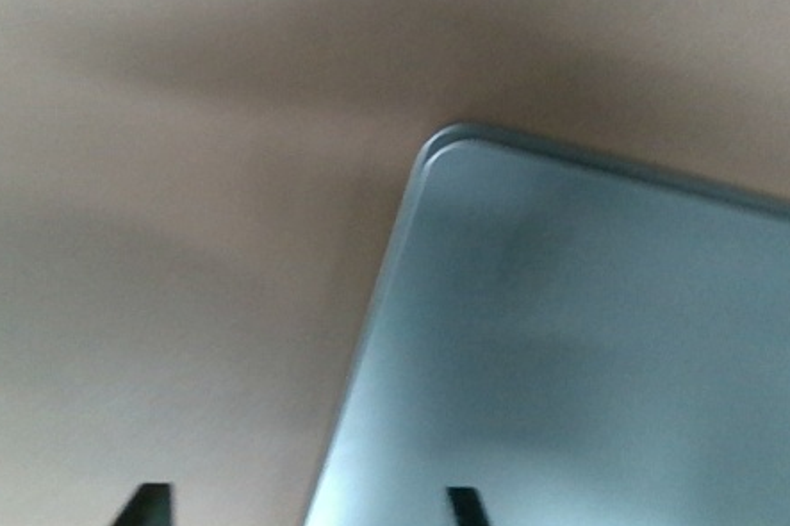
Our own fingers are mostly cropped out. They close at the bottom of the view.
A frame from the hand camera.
My fingers reach the laptop near (660,364) once I move 9.5 cm right, 3.0 cm up and 2.7 cm forward.
